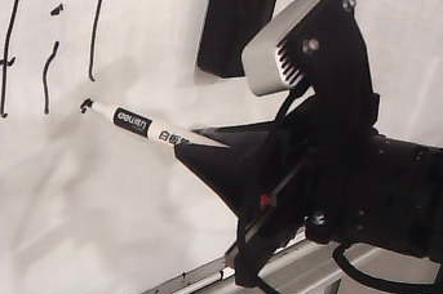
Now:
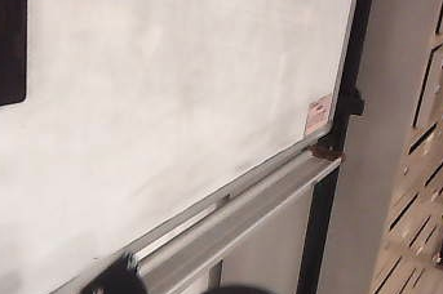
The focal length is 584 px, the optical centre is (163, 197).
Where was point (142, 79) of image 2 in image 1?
hidden
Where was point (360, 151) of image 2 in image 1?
out of view
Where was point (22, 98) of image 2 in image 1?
hidden
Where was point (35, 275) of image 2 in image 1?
[217, 237]
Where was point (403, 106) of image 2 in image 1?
out of view
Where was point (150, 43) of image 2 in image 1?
hidden
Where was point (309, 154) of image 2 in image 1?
out of view
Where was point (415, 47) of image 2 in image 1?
out of view
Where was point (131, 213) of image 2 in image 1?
hidden
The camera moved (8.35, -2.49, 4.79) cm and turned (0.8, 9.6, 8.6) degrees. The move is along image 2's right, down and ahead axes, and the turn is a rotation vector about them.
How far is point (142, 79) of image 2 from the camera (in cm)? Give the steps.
In image 1: hidden, so can't triangulate
Depth by eye ≈ 60.3 cm
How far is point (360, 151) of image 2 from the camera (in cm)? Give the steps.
In image 1: out of view, so can't triangulate
Depth by eye ≈ 119.9 cm
